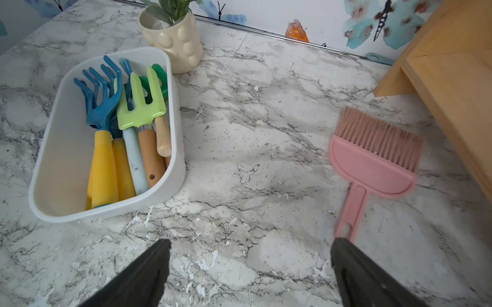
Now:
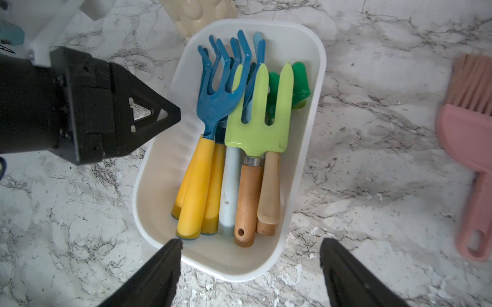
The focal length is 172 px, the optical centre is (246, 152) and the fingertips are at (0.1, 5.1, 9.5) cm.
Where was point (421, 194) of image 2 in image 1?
[315, 195]
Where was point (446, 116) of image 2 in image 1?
[332, 142]
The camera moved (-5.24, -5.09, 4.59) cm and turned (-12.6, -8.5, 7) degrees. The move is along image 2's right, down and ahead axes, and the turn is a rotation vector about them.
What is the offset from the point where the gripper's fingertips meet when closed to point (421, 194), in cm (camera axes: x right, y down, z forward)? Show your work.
In image 1: (315, 195)
Lens distortion: small
Corrected for the turn = (315, 195) rotated by (12.6, 8.5, -7) degrees = (347, 147)
Disparity in x = 347 - 421 = -74 px
Pixels from centre = 347 - 246 = 101 px
Depth = (focal length · move right - pixels from centre · move ahead) / disparity = (172 · (-5.24) - 101 · 4.59) / (-74) = (-901.28 - 463.59) / (-74) = -1364.87 / (-74) = 18.4 cm
Right of the camera ≈ 18.7 cm
Down from the camera ≈ 4.2 cm
From the fingertips = (right, down, depth) - fingertips = (18.7, 4.2, 18.4) - (0.1, 5.1, 9.5) = (18.6, -0.9, 8.9) cm
If I closed now, would that point be between the fingertips? no
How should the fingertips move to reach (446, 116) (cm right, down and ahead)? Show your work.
In image 1: (332, 142)
Lens distortion: small
Corrected for the turn = (332, 142) rotated by (12.6, 8.5, -7) degrees = (367, 86)
Disparity in x = 367 - 446 = -79 px
Pixels from centre = 367 - 246 = 121 px
Depth = (focal length · move right - pixels from centre · move ahead) / disparity = (172 · (-5.24) - 121 · 4.59) / (-79) = (-901.28 - 555.39) / (-79) = -1456.67 / (-79) = 18.4 cm
Right of the camera ≈ 21.3 cm
Down from the camera ≈ -3.6 cm
From the fingertips = (right, down, depth) - fingertips = (21.3, -3.6, 18.4) - (0.1, 5.1, 9.5) = (21.2, -8.7, 8.9) cm
If I closed now, would that point be between the fingertips? no
